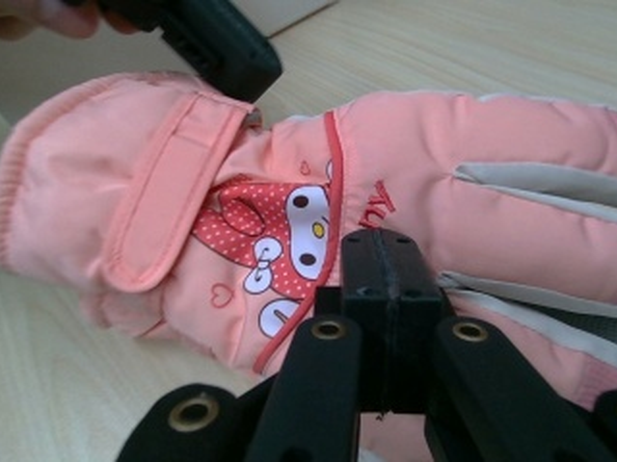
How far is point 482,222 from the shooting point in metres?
0.10

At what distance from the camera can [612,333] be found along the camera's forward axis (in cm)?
11.5

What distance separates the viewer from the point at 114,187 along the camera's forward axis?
13.6 centimetres

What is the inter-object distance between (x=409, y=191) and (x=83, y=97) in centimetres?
11.9

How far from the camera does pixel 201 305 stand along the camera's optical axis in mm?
131

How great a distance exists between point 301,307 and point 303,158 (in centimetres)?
4.8

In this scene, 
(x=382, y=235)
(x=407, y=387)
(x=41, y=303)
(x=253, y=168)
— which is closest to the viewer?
(x=407, y=387)

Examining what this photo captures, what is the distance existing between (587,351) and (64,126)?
163mm

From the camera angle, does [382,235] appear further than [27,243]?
No

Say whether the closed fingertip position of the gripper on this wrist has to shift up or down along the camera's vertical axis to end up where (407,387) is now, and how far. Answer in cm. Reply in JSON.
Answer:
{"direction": "down", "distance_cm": 2.2}

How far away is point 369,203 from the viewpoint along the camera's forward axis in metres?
0.10

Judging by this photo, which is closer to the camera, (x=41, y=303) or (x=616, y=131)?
(x=616, y=131)

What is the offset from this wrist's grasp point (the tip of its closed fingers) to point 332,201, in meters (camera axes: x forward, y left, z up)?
(0.005, 0.009, 0.015)

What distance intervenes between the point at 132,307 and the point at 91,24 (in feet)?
0.31

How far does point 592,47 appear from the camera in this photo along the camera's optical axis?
0.887 feet

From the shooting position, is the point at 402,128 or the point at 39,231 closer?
the point at 402,128

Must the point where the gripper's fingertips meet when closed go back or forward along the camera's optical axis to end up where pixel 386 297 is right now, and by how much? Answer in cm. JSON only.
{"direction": "back", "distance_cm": 3.8}

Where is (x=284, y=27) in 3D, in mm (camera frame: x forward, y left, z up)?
(356, 20, 173)

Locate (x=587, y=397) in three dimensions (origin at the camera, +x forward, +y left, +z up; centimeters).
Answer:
(8.7, -6.0, -3.6)

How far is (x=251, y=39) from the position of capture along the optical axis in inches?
5.94

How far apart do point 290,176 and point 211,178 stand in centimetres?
2.4

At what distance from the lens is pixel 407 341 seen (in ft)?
0.24

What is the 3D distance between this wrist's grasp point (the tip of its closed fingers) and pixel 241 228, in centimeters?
4.2

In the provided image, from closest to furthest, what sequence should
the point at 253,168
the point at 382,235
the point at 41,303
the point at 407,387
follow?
the point at 407,387, the point at 382,235, the point at 253,168, the point at 41,303

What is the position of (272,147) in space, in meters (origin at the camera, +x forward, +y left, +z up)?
(0.137, 0.011, 0.027)

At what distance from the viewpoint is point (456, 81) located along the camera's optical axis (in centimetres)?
27.1
